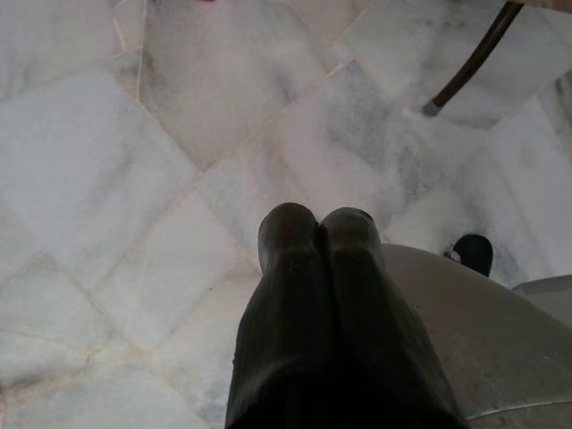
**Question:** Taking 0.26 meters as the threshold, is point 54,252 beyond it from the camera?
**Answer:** Yes

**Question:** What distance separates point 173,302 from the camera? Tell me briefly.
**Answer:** The camera sees point 173,302 at a depth of 62.8 centimeters.

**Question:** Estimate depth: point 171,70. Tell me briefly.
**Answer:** The distance from the camera to point 171,70 is 63.1 centimeters.

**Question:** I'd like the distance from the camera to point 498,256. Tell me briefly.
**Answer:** From the viewpoint of this photo, point 498,256 is 64.4 centimeters away.

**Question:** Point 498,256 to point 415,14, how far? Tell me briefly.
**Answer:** The estimated distance from point 415,14 to point 498,256 is 45.5 centimeters.

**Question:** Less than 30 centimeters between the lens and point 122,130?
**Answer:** No

